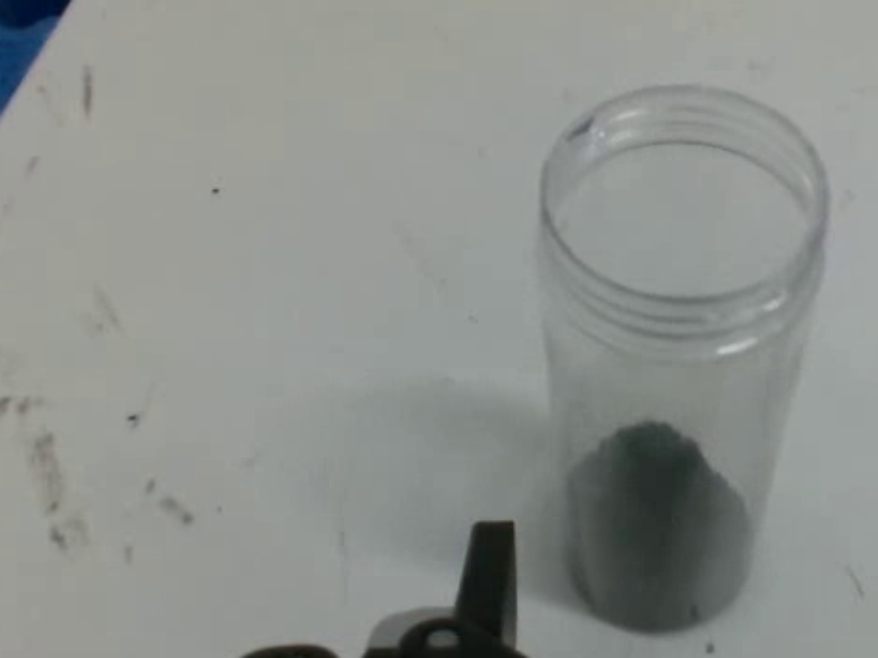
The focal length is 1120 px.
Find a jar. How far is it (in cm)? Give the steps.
Pixel: (679, 246)
Endpoints: (547, 357), (800, 357)
Apparent size = 800 − 547 = 253 px
Actual size ≈ 5.8 cm
Depth = focal length × actual size / apparent size = 1120 × 5.8 / 253 = 25.7 cm
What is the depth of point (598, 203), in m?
0.24
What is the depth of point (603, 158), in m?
0.24
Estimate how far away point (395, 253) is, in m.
0.46
